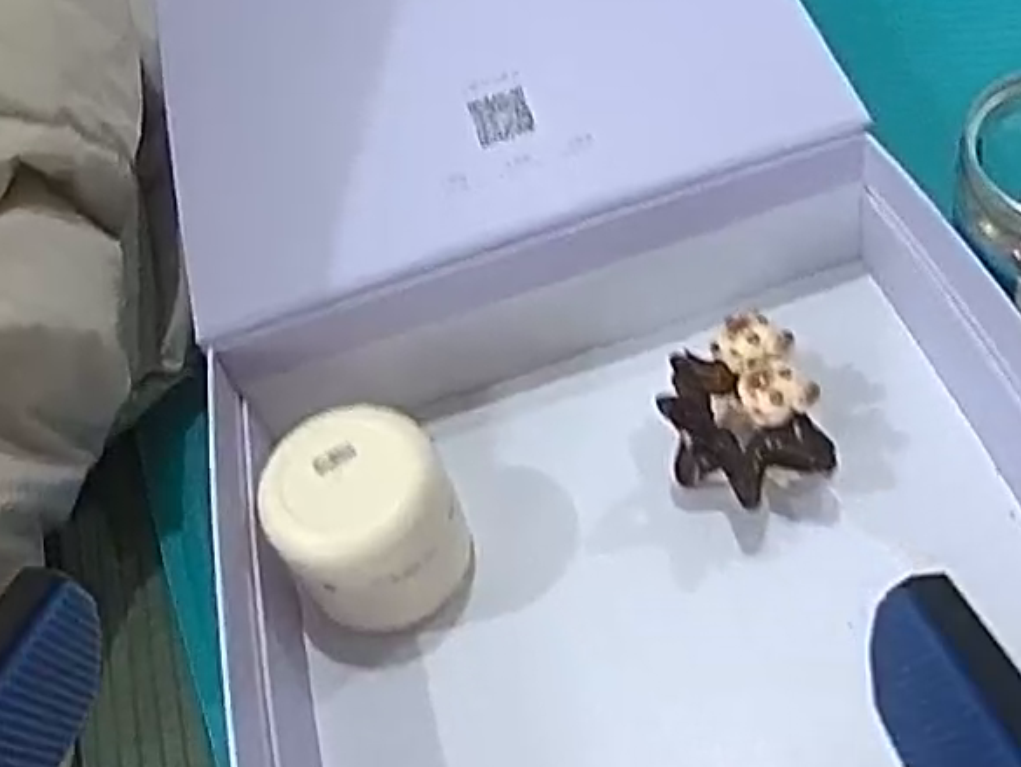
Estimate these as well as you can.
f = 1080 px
I'm about to grab the cream round jar. How wide is it? Roughly is fine. Reply in plain English. Maybe 5 cm.
what is distance of the cream round jar to the camera
Roughly is fine. Reply in plain English. Its depth is about 27 cm.
